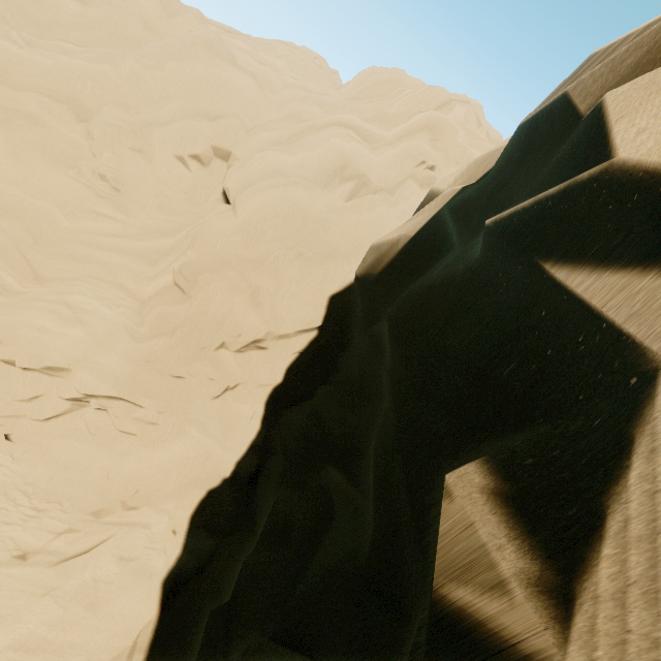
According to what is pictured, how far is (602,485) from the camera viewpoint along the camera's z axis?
0.92 m

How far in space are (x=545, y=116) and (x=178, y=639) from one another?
391 inches

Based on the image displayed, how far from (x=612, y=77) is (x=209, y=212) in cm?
1137

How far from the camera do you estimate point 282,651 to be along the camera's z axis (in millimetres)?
2047

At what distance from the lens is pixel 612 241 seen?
4.03 feet

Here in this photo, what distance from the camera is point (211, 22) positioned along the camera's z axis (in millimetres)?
13312

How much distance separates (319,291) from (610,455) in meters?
8.72

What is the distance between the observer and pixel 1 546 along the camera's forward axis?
764 cm

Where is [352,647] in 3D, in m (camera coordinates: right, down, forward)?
(0.13, 1.91, 1.99)

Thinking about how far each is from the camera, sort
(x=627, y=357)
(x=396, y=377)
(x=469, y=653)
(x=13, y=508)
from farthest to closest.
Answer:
(x=13, y=508)
(x=396, y=377)
(x=627, y=357)
(x=469, y=653)

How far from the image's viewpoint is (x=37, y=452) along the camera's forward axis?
369 inches

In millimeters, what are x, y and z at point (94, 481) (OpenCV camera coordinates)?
(-6728, 4313, 9422)

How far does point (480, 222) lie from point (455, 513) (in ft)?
8.13

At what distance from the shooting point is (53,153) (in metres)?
10.6

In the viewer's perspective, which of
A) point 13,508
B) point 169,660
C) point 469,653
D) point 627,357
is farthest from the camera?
point 13,508

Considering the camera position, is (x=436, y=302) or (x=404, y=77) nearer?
(x=436, y=302)

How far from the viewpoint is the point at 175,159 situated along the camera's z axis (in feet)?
37.4

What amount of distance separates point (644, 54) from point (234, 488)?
1092 centimetres

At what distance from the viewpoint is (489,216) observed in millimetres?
2742

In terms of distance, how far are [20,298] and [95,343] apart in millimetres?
2623

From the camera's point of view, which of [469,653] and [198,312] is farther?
[198,312]

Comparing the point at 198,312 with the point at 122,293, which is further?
the point at 122,293

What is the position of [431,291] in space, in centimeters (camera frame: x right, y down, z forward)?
(79, -30, 260)
